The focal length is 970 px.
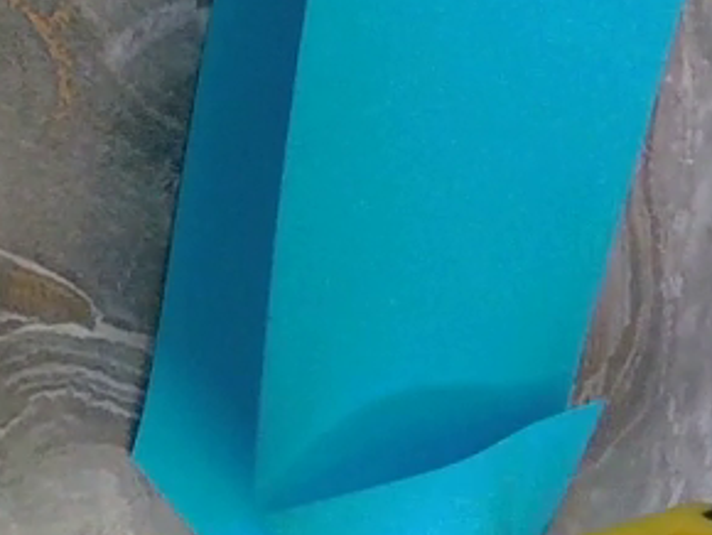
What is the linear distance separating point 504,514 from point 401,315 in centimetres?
4.7

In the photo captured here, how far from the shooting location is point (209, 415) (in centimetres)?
11.1

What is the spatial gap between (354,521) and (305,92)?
0.057 metres

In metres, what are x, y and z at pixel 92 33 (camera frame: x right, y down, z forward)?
(-0.026, -0.023, 0.093)

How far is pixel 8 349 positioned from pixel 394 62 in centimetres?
5.6

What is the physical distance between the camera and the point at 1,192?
91 millimetres

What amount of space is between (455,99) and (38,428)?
0.066 m

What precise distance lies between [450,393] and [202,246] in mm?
50

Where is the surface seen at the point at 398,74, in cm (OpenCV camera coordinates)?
(0.5, -2.3, 11.8)

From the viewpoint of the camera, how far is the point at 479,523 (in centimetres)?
15.1

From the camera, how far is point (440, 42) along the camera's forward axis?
12.2cm

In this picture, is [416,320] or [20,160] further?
[416,320]

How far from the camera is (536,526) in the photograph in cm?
16.8

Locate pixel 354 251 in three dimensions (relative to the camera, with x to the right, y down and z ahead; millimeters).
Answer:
(0, -2, 119)

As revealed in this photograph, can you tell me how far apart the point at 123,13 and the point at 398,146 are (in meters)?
0.039

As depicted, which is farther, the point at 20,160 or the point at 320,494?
the point at 320,494

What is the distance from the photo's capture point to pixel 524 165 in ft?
0.467

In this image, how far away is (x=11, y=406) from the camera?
0.099 m

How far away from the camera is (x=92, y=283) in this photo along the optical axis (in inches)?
4.00

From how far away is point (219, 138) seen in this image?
10.5 centimetres
